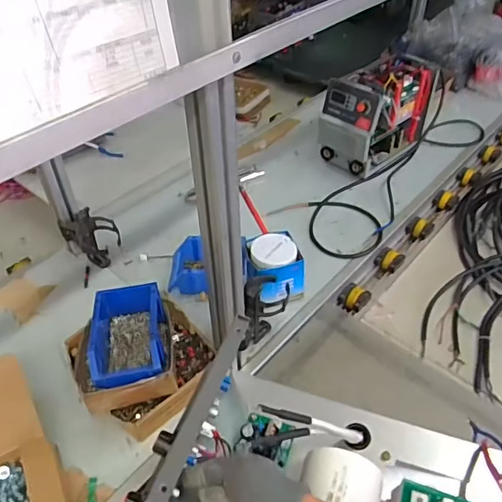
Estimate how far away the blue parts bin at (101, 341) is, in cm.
75.9
